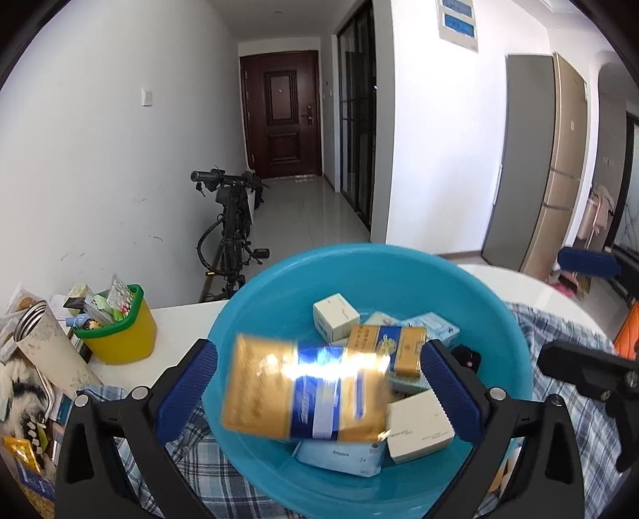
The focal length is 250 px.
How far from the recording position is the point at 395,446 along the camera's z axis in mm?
165

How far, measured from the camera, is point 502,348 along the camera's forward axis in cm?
21.4

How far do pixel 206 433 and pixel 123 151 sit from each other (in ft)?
3.276

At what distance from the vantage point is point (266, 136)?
345.4 cm

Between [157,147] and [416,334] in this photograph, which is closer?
[416,334]

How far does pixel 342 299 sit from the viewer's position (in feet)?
1.095

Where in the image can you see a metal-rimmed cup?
(48, 351)

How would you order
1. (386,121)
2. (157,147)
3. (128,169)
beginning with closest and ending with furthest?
(128,169) < (157,147) < (386,121)

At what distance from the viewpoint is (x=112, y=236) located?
0.623m

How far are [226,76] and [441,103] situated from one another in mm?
2408

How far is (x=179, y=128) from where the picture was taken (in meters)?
1.128

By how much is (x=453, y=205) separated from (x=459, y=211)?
92 mm

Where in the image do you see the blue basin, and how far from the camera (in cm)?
[399, 272], 34.7 cm

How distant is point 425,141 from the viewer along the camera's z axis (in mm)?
1255

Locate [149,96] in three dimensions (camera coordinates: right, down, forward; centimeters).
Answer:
(-79.6, -81.0, 71.8)

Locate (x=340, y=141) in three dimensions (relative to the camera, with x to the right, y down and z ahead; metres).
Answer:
(0.278, -1.632, 2.839)

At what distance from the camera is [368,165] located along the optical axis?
83.41 inches

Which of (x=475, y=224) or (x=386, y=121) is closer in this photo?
(x=386, y=121)

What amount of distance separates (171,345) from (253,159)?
3.902 m
